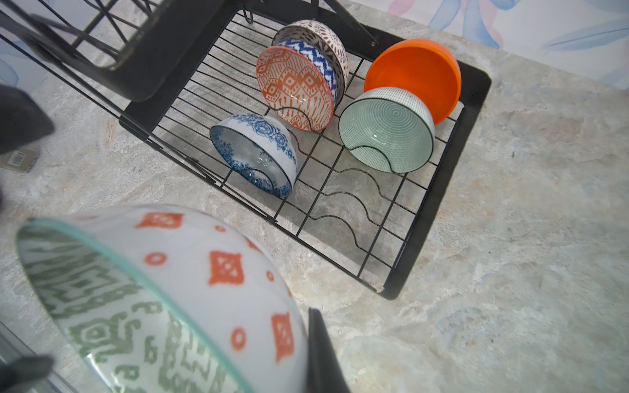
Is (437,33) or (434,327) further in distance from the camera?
(437,33)

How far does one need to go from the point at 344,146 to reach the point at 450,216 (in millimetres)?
172

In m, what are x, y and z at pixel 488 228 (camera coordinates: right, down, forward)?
(0.255, 0.040, 0.293)

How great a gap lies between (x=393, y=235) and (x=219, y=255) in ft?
0.942

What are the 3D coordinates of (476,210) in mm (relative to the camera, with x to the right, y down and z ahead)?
(244, 17, 300)

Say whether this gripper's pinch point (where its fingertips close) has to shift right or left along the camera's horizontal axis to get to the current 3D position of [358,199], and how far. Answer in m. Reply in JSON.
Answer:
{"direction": "right", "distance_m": 0.084}

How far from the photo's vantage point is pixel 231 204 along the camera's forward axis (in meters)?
0.332

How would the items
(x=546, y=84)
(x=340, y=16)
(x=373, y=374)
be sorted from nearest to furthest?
(x=373, y=374), (x=340, y=16), (x=546, y=84)

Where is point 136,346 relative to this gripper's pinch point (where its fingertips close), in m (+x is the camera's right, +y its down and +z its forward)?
(-0.084, 0.023, 0.021)

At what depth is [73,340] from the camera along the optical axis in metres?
0.102

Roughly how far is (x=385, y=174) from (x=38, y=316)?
1.787 ft

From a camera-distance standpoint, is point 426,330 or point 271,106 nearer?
point 426,330

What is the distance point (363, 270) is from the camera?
0.296 metres

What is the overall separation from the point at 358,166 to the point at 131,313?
294 mm

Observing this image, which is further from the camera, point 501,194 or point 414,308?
point 501,194

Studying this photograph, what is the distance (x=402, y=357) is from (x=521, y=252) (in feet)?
0.657

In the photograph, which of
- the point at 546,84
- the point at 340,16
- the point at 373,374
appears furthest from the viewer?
the point at 546,84

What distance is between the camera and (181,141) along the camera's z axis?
36.4cm

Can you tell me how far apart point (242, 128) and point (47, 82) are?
490mm

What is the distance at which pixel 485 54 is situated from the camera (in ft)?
1.153

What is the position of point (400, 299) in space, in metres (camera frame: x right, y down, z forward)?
(0.133, 0.125, 0.284)

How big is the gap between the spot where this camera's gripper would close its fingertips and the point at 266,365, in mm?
46

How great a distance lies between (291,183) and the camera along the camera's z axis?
0.248 m

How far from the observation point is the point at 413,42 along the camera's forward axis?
24.0 centimetres

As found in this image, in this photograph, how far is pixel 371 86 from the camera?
29.9cm

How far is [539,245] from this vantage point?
283 millimetres

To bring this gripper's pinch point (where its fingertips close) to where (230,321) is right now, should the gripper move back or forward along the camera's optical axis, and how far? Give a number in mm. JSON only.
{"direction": "back", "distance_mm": 45}
